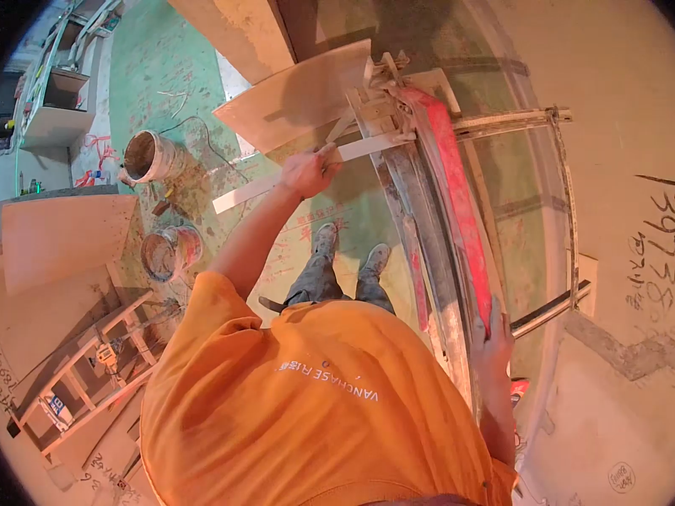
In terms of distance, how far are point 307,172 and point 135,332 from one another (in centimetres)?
169.3

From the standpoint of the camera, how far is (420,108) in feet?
1.192

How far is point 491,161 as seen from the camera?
136.4 cm

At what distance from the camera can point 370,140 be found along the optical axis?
556 millimetres

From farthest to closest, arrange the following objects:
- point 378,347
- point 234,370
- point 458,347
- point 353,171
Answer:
point 353,171 → point 458,347 → point 378,347 → point 234,370

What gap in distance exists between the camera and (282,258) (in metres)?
1.490

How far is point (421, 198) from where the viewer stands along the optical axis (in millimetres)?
589

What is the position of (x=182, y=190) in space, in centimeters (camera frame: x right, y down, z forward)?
(-98.9, -40.2, 140.0)

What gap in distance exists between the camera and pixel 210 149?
4.468 feet

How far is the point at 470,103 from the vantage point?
1.273 metres

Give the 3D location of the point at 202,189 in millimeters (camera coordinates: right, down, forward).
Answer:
(-823, -388, 1394)

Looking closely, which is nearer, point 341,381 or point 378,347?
point 341,381

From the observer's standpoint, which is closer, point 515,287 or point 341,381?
point 341,381

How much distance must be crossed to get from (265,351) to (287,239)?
122.6cm

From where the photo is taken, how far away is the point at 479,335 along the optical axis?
1.349ft

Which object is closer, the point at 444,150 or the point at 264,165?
the point at 444,150

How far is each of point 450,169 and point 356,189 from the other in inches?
42.81

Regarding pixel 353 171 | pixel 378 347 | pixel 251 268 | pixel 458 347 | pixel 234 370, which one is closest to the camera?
pixel 234 370

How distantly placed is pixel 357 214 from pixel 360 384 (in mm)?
1278

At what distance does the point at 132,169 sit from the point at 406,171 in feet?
4.932

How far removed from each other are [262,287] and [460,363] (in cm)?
120.9

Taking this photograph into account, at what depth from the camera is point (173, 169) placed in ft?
4.148

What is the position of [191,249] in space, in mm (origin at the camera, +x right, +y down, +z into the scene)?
(-853, -29, 1337)
